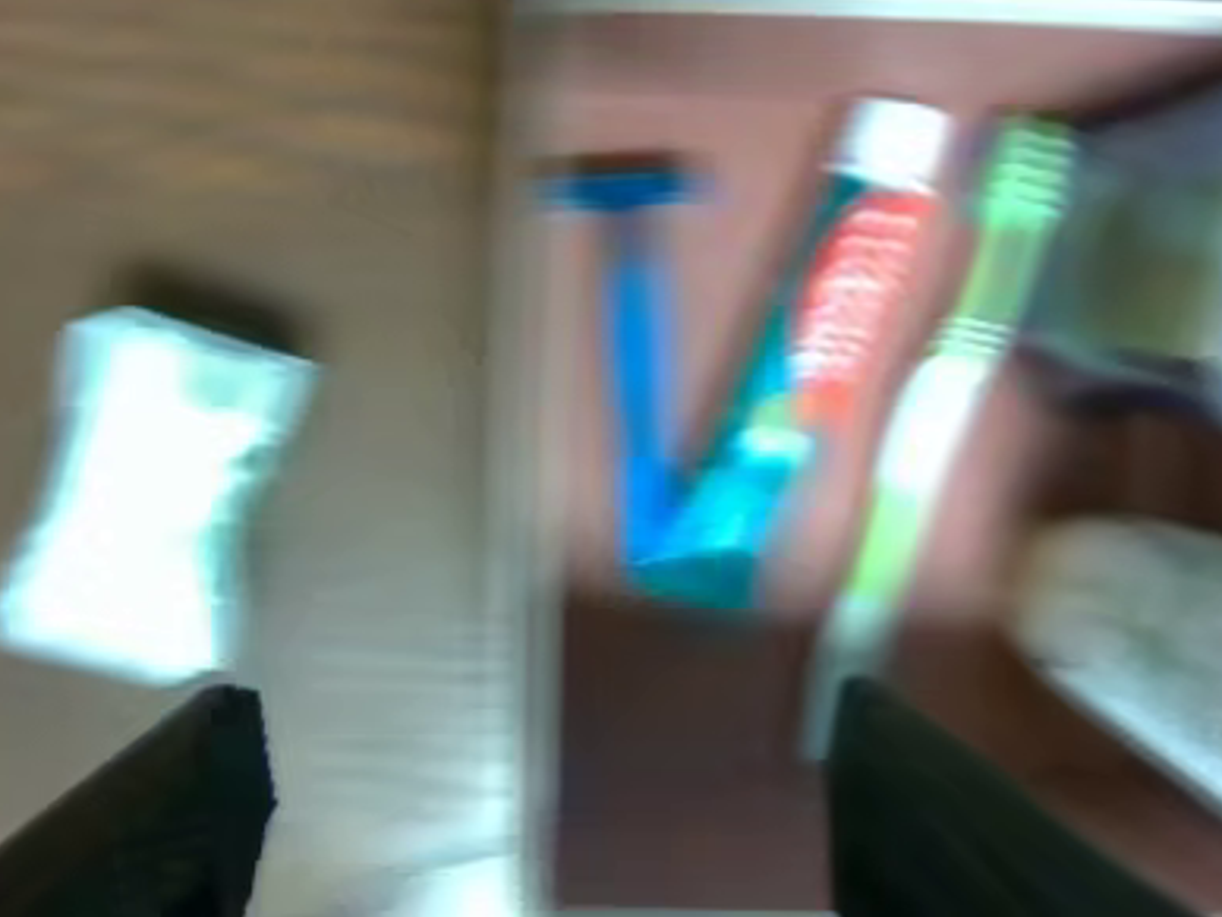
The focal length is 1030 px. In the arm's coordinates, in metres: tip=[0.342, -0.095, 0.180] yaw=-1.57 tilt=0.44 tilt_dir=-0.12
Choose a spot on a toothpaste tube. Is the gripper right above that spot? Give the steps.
Toothpaste tube: at (839, 294)
Where the gripper would land: (477, 475)
Offset right in the image ~ 0.099 m
Offset up in the image ~ 0.051 m
Image right, in the arm's axes = (cos(yaw), sin(yaw)) = (cos(-1.57), sin(-1.57)) = (0.001, -1.000)
Image up, in the arm's axes = (-sin(yaw), cos(yaw)) = (1.000, 0.001)
Move = offset right * image right + offset up * image up = 0.099 * (0.001, -1.000) + 0.051 * (1.000, 0.001) = (0.051, -0.099) m
New position = tip + move = (0.342, -0.095) + (0.051, -0.099) = (0.393, -0.194) m
Length of the move = sqrt(0.051**2 + (-0.099)**2) = 0.111 m
Lined up (within 0.02 m)? 0.111 >= 0.02, so no
